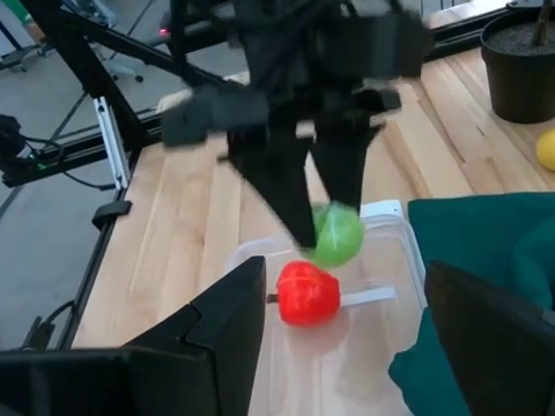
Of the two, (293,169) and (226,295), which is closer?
(226,295)

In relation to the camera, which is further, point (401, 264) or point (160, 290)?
point (160, 290)

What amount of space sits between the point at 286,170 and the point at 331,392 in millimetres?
197

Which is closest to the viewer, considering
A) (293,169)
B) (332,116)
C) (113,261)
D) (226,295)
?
(226,295)

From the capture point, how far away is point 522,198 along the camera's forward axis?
1.195ft

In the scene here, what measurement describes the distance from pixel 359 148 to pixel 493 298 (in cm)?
19.3

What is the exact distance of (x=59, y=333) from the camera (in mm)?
448

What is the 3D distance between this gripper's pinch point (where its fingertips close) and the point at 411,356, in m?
0.120

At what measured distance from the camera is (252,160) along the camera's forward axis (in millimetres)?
226

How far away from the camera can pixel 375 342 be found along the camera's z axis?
32.1cm

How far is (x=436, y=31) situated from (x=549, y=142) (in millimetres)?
345

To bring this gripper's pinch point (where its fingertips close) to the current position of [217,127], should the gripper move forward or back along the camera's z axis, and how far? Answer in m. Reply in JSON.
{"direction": "forward", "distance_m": 0.067}

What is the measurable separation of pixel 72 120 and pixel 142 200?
2914 millimetres

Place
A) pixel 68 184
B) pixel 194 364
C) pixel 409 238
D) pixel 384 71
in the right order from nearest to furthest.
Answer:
pixel 194 364 < pixel 384 71 < pixel 409 238 < pixel 68 184

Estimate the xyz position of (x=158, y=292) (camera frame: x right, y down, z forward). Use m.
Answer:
(-0.135, 0.098, 0.444)

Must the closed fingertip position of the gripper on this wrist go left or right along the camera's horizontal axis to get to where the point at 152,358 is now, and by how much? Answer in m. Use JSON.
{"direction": "left", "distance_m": 0.033}

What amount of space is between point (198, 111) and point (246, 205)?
326 millimetres

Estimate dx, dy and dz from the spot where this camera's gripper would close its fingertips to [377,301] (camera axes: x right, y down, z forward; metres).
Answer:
(0.075, 0.068, 0.239)

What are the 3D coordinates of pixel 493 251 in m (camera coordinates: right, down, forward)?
(0.202, 0.041, 0.336)

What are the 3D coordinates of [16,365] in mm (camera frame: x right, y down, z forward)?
(-25, 15, 38)

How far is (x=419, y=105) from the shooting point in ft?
1.747

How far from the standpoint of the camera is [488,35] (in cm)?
44.2

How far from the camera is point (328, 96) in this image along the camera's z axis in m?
0.233

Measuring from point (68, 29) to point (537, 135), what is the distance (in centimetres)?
64.1

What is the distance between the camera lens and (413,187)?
42.9 cm

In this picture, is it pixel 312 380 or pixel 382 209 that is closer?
pixel 312 380

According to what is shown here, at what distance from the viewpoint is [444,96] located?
1.734 feet
